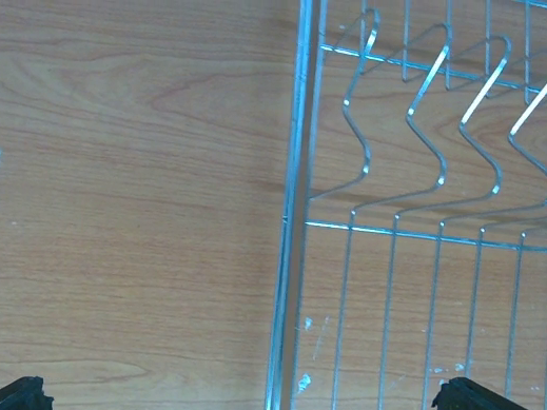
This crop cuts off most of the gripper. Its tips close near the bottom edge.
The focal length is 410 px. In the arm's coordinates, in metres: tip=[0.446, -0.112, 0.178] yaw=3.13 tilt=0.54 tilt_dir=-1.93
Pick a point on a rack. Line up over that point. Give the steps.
Rack: at (429, 250)
Going straight down, the gripper lands at: (191, 330)
Offset right in the image: about 0.164 m
Offset up in the image: about 0.051 m
Image right, in the arm's axes = (cos(yaw), sin(yaw)) = (cos(3.13), sin(3.13)) = (-1.000, 0.012)
Image up, in the arm's axes = (-sin(yaw), cos(yaw)) = (-0.012, -1.000)
Move = offset right * image right + offset up * image up = 0.164 * (-1.000, 0.012) + 0.051 * (-0.012, -1.000) = (-0.165, -0.049) m
Target = tip + move = (0.446, -0.112) + (-0.165, -0.049) = (0.281, -0.161) m
Distance to move = sqrt((-0.165)^2 + (-0.049)^2) = 0.172 m
Already lined up (within 0.02 m)? 0.172 >= 0.02, so no
